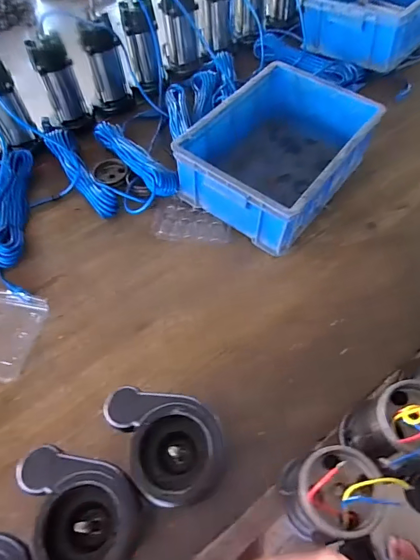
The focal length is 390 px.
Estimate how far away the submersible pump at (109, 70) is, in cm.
107.2
